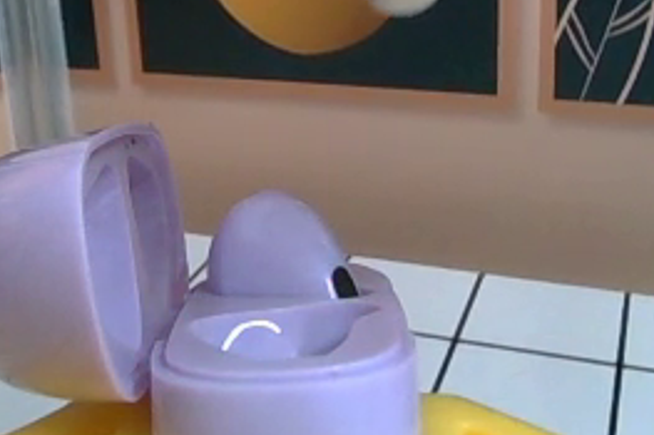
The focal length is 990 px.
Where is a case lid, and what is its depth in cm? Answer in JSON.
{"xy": [65, 267], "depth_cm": 7.0}
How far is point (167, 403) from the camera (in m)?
0.07
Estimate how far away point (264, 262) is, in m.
0.08
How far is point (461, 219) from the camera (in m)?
0.79
